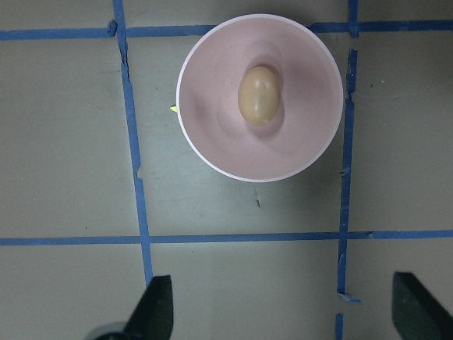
### How far forward is the egg @ (259, 97), measured from the fingertips along where the gripper points?
200 mm

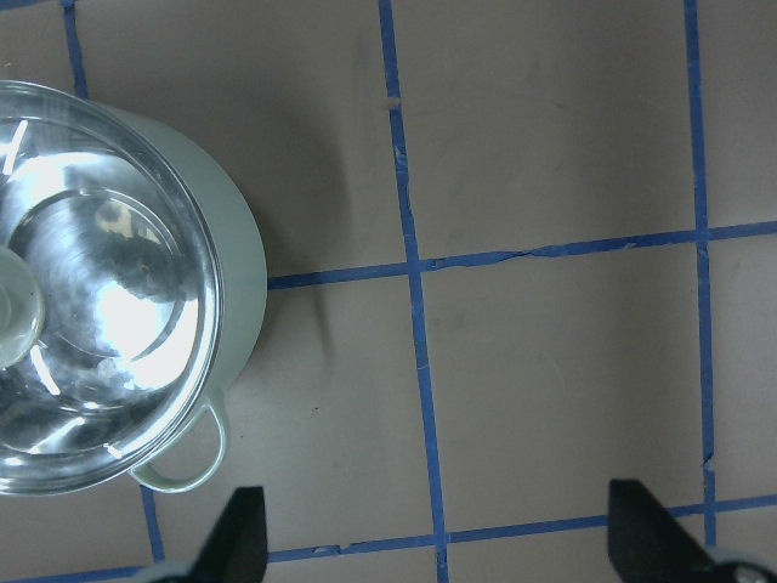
### How far forward is the lid @ (109, 272), measured from the fingertips along where the gripper points?
257 mm

